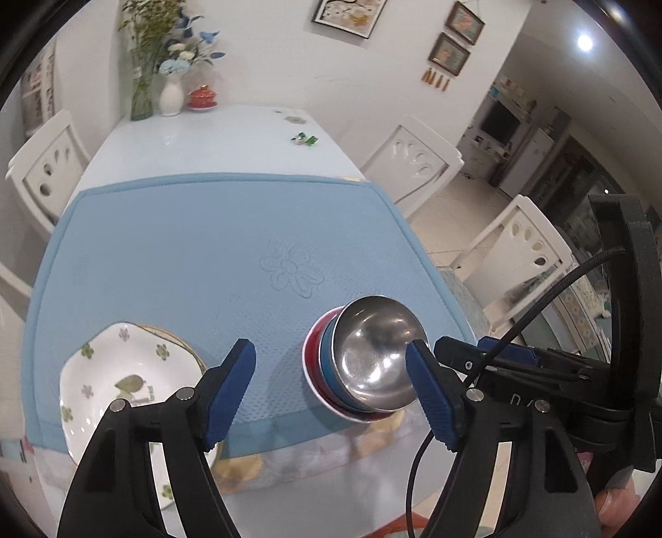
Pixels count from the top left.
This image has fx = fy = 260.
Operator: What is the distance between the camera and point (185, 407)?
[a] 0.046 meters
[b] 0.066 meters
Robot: b
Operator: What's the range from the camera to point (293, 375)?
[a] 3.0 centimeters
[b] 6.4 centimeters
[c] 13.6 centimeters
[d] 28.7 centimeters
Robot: d
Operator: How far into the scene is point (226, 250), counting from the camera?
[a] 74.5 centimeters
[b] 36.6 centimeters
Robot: b
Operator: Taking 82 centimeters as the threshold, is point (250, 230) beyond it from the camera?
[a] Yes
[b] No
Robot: b
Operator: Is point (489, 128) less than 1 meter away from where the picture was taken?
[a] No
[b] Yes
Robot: a
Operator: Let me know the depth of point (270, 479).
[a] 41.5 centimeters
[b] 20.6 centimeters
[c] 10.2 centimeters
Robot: b
